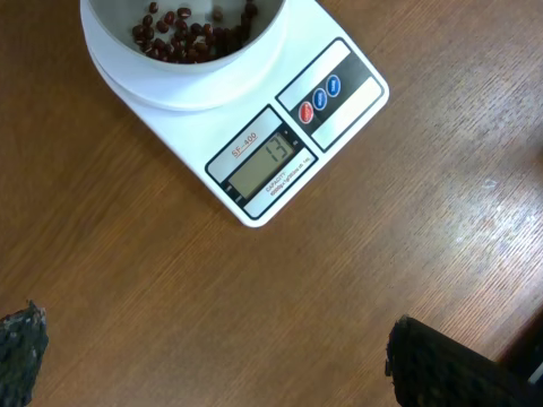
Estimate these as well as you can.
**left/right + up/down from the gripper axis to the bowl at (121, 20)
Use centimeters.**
6.6 centimeters to the left; 7.5 centimeters up

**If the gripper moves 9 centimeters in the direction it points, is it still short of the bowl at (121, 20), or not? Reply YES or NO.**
YES

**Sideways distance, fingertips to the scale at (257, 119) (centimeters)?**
2.5 centimeters to the right

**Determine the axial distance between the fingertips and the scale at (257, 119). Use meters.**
about 0.199 meters

